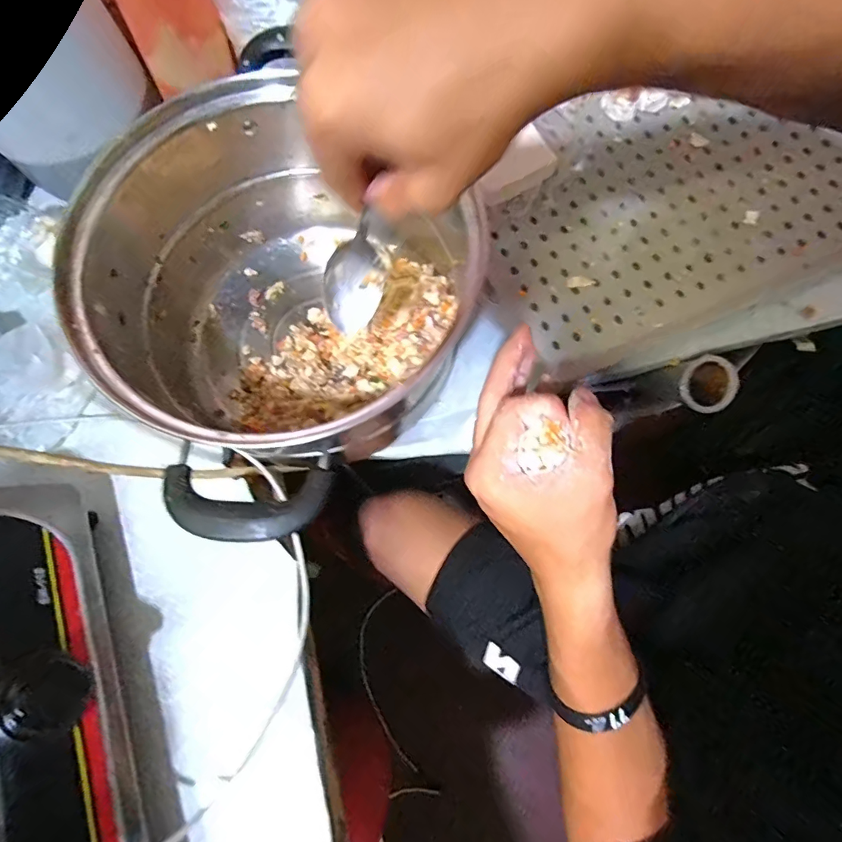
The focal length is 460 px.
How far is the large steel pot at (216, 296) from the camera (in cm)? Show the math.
Edge pixels: (167, 512), (480, 199)
Actual size ≈ 33.0 cm
Size in pixels = √((480 − 167)² + (512 − 199)²) = 443 px
Depth = focal length × actual size ÷ size in pixels = 460 × 33.0 ÷ 443 = 34.3 cm
